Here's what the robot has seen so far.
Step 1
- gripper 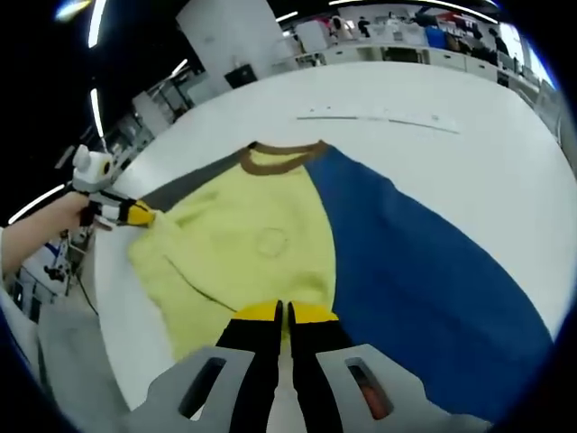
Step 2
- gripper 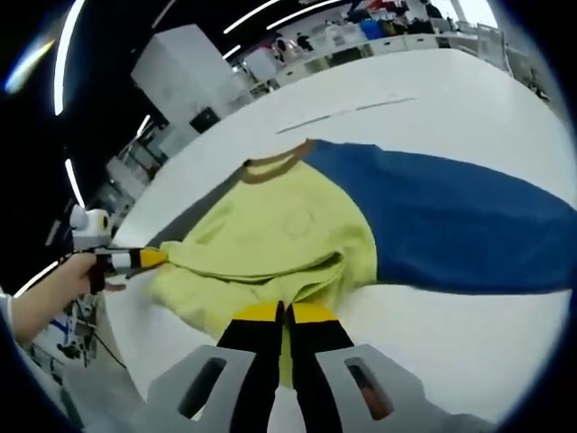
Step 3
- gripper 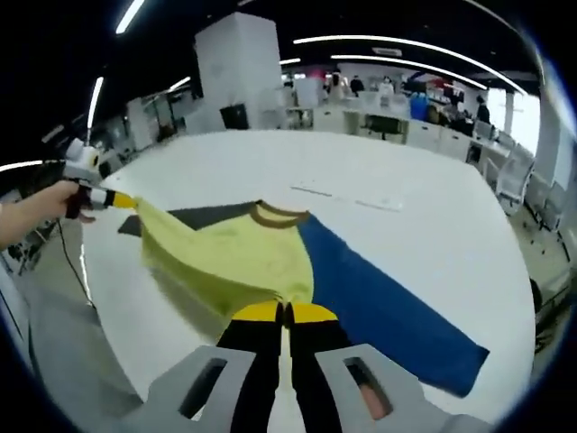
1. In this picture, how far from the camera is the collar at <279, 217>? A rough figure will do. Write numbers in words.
forty-one centimetres
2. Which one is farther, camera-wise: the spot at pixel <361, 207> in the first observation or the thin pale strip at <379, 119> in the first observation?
the thin pale strip at <379, 119> in the first observation
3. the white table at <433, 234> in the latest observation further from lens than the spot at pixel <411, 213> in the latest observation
no
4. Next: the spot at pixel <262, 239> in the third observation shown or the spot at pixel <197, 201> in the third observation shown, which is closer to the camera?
the spot at pixel <262, 239> in the third observation shown
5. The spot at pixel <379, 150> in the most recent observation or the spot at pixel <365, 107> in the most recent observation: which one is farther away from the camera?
the spot at pixel <365, 107> in the most recent observation
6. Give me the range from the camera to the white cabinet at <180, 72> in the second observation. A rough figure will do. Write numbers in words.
one hundred eighty-eight centimetres
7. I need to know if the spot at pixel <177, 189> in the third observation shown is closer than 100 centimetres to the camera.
yes
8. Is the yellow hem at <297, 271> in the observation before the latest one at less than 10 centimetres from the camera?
no
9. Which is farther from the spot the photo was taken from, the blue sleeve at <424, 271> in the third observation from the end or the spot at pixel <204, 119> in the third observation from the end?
the spot at pixel <204, 119> in the third observation from the end
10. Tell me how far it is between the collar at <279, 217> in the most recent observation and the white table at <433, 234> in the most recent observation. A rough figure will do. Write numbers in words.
thirty-four centimetres
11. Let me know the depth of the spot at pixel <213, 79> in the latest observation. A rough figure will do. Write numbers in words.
two hundred forty-six centimetres
